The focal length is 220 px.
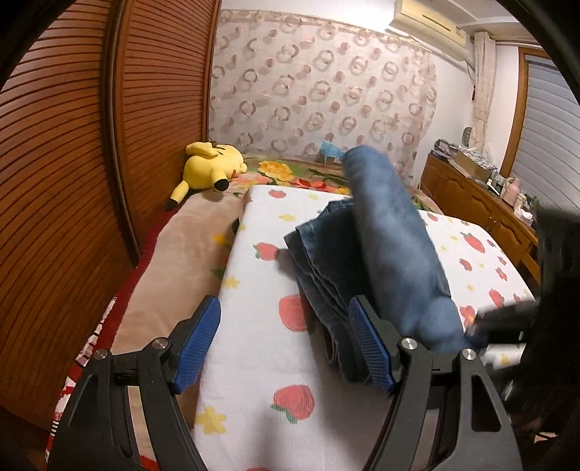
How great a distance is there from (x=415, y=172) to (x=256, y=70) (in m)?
1.898

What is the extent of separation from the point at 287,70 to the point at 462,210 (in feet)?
6.376

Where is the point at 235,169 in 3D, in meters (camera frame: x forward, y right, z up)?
(1.008, -0.233, 0.354)

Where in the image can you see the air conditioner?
[431,25]

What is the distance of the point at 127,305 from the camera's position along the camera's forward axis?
432 mm

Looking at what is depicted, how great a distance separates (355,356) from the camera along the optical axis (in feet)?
0.522

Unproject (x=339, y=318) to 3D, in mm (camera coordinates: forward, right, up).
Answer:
(188, 48, -66)

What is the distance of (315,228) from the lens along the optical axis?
0.794ft

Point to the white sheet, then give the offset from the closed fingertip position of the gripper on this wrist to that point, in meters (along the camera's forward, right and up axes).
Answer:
(261,347), offset (0.054, -0.020, -0.058)

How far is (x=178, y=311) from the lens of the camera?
0.450 meters

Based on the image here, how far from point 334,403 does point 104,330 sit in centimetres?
49.7

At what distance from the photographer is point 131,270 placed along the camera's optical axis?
0.636 m

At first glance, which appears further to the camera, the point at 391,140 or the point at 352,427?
the point at 391,140

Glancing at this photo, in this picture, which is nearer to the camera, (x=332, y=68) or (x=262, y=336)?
(x=262, y=336)

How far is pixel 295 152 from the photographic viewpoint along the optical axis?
6.682 ft

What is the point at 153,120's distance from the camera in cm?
58.1

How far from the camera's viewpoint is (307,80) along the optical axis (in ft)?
5.315

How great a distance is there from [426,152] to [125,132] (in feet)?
8.264

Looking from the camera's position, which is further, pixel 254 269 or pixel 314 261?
pixel 254 269
